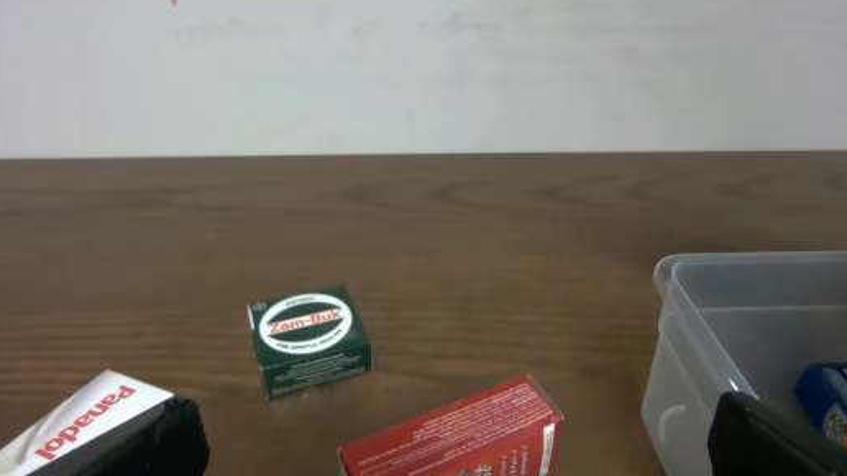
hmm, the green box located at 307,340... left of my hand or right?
left
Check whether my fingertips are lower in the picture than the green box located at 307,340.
yes
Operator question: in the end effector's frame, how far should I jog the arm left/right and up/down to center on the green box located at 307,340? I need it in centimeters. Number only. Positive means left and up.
(8.1, -12.2)
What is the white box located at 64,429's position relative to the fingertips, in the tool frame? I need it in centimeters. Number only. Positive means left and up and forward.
(18.5, -12.6, 11.7)
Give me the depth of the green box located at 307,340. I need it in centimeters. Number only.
31.3
